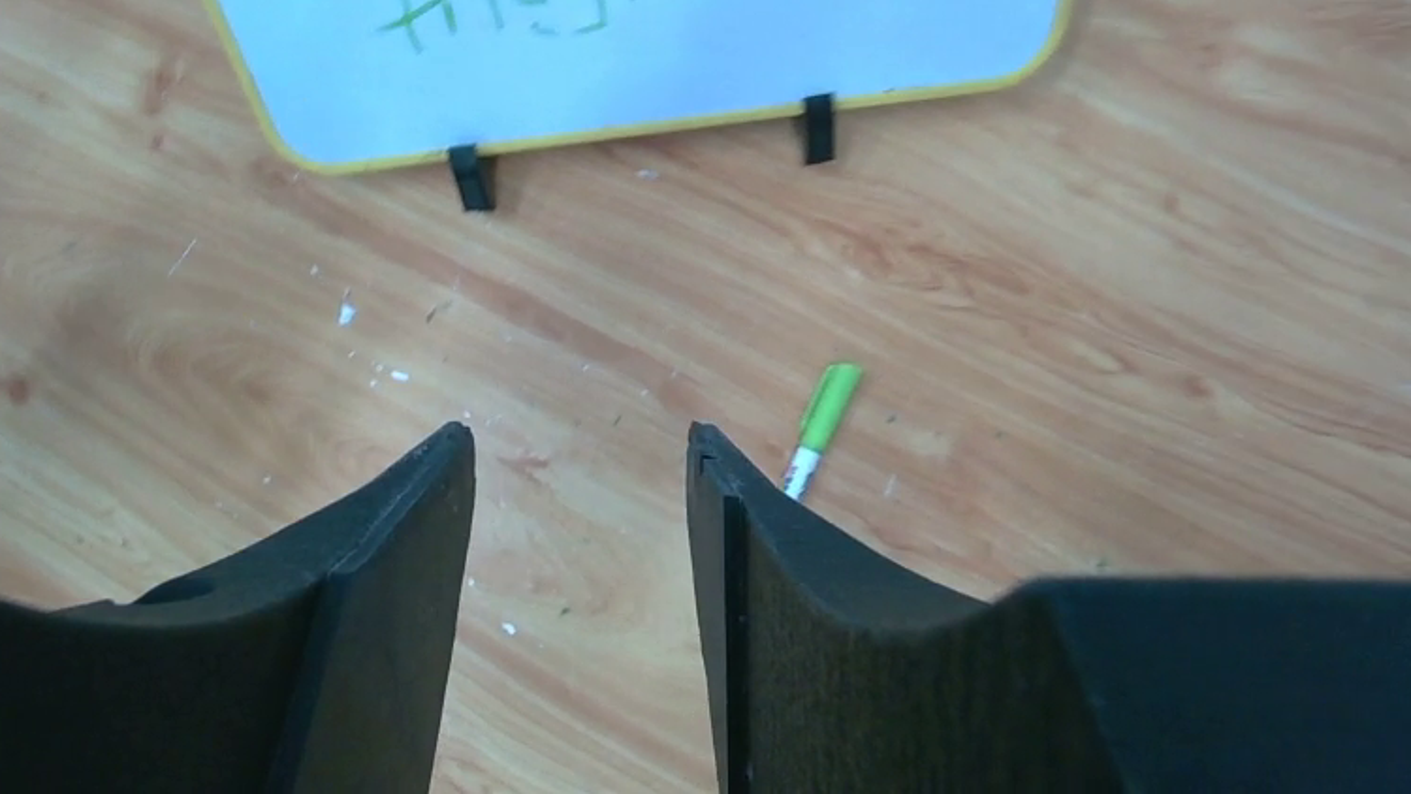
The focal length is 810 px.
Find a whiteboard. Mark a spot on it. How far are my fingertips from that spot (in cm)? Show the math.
Where the fingertips would meet: pixel (579, 444), depth ≈ 14.9 cm
Whiteboard: pixel (800, 4), depth ≈ 32.6 cm
Ahead = object depth - fingertip depth = 32.6 - 14.9 = 17.7 cm
Right of the fingertips ≈ 8.2 cm
Down from the fingertips ≈ -15.4 cm
Total distance = √(ahead² + right² + down²) = √(17.7² + 8.2² + (-15.4)²) = 24.9 cm
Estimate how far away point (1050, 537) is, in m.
0.34
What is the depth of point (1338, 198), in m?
0.35
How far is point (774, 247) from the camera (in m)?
0.38
